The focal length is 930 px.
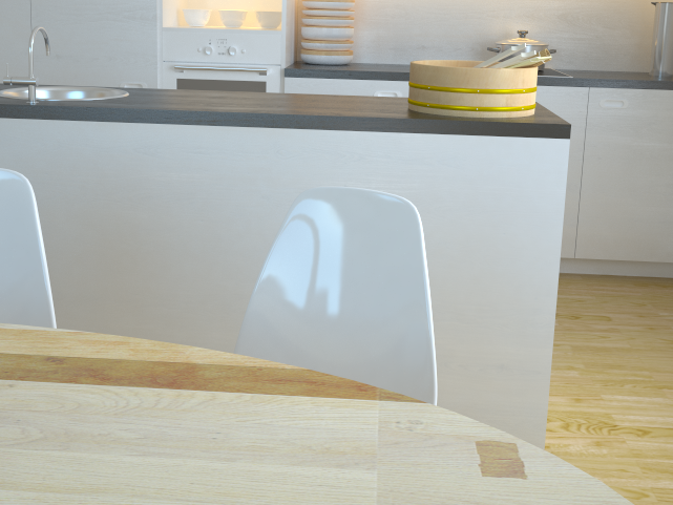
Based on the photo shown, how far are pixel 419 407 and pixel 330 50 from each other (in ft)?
11.6

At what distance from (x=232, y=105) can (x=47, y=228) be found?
0.64 metres

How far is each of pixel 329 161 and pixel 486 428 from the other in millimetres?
1457

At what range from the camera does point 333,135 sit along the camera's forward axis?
2.54 meters

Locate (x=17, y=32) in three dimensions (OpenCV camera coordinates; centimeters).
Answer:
(-150, -104, 430)

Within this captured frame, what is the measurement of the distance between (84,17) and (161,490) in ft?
12.0

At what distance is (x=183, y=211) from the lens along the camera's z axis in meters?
2.62

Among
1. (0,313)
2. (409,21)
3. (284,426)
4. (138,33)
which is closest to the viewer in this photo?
(284,426)

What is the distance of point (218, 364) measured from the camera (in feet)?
4.52

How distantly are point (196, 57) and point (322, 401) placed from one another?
330cm

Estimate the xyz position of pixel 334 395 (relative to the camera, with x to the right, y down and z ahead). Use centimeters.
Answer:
(0, 19, 129)

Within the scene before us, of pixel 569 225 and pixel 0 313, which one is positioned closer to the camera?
pixel 0 313

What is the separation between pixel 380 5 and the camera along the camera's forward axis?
4.75 m

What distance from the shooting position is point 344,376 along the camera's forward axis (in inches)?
71.4

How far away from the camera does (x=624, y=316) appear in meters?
3.94

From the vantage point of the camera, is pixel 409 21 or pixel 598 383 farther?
pixel 409 21

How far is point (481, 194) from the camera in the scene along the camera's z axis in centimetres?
257

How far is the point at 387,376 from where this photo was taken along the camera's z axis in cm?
177

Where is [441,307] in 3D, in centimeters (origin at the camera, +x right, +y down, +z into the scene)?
(30, 15, 265)

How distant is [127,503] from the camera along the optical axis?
100cm

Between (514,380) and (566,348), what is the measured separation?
0.93 metres

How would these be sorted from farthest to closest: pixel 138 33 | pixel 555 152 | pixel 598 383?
pixel 138 33 > pixel 598 383 > pixel 555 152

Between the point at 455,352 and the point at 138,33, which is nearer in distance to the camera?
the point at 455,352
